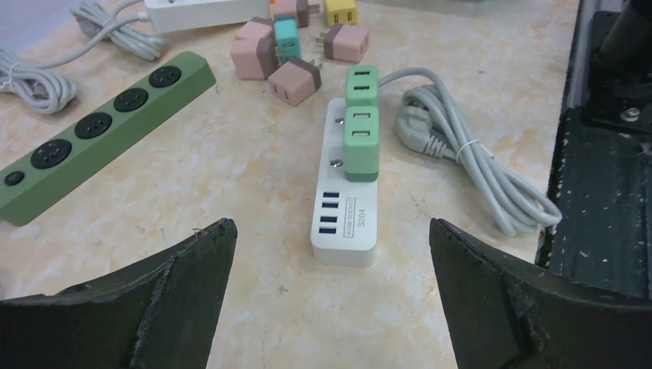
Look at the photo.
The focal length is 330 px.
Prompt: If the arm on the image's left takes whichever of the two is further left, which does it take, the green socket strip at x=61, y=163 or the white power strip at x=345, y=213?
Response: the green socket strip

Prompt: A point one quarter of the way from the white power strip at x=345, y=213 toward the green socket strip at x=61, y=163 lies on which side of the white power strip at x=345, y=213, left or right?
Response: left

